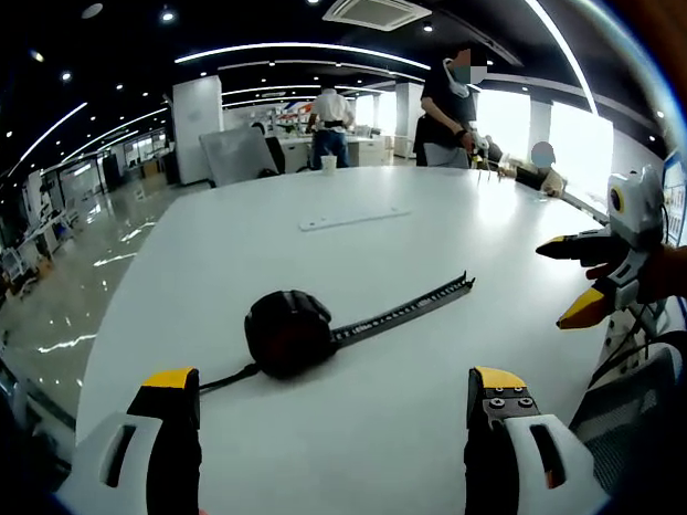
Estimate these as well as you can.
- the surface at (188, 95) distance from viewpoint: 3615 mm
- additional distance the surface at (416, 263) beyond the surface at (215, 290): 66 mm
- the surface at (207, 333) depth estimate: 267 mm
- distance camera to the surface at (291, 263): 408 mm
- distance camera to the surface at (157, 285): 342 mm
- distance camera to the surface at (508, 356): 228 mm
